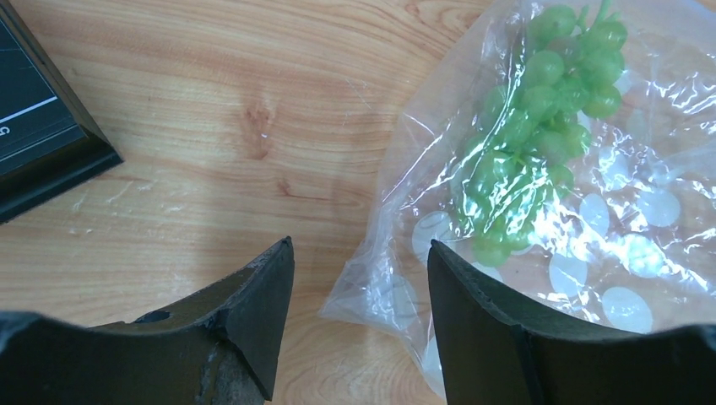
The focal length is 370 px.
> What distance is the bag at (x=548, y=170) from the camera at? Roughly is fine. Write numbers in words.
eighteen centimetres
> On which side, left or right, of the fingers is the bag?
right
